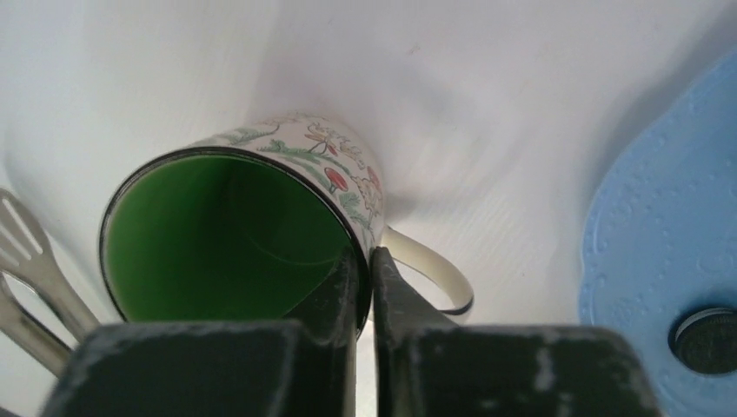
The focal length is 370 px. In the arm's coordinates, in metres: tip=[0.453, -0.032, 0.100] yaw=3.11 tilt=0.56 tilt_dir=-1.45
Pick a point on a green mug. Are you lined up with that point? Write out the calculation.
Green mug: pixel (234, 219)
Going straight down, the gripper lands at: (376, 213)
Error right in the picture ≈ -0.095 m
Error up in the picture ≈ -0.016 m
Picture right, in the arm's axes = (cos(yaw), sin(yaw)) = (cos(3.11), sin(3.11)) = (-1.000, 0.032)
Picture up, in the arm's axes = (-sin(yaw), cos(yaw)) = (-0.032, -1.000)
Move = error right × picture right + error up × picture up = -0.095 × (-1.000, 0.032) + (-0.016) × (-0.032, -1.000) = (0.096, 0.013) m
Goal = tip + move = (0.453, -0.032) + (0.096, 0.013) = (0.549, -0.019) m
Distance to move = √(0.096² + 0.013²) = 0.097 m
Lined up (within 0.02 m)? 0.097 ≥ 0.02, so no
